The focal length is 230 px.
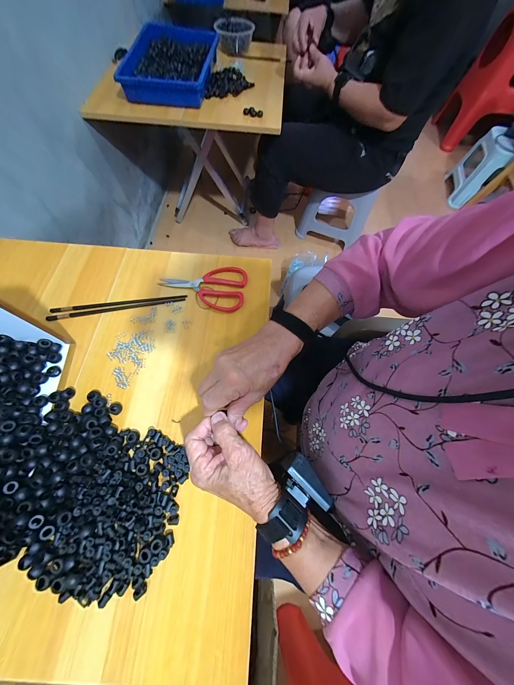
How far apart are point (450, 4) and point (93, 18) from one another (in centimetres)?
109.5

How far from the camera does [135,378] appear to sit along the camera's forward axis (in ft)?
1.230

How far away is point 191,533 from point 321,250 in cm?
126.6

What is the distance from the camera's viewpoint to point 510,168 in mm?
1099

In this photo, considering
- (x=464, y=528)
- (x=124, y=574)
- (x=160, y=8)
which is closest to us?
(x=464, y=528)

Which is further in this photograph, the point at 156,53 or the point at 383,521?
the point at 156,53

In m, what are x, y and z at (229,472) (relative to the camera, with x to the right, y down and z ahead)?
(-0.030, 0.142, 0.254)

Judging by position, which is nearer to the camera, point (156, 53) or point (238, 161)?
point (156, 53)

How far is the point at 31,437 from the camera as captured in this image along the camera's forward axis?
1.029 feet

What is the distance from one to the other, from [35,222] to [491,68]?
242.3 cm

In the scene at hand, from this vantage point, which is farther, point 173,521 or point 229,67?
point 229,67

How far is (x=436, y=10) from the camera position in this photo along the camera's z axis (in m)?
0.501

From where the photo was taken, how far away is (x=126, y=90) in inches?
27.02

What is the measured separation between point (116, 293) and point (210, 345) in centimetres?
21.1

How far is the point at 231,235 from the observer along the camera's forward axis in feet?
3.852

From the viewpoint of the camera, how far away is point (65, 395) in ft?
1.149

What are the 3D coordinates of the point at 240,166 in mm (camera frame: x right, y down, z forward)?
(-89, -954, 1258)

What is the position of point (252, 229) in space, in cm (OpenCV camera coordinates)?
(-2.1, -55.0, 113.3)

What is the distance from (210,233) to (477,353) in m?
1.323

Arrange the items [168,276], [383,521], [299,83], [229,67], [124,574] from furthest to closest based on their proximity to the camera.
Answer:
[229,67] → [299,83] → [168,276] → [124,574] → [383,521]

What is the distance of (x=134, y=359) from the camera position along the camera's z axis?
1.266 ft

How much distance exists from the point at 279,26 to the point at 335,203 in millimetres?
908

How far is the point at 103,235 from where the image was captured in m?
0.873
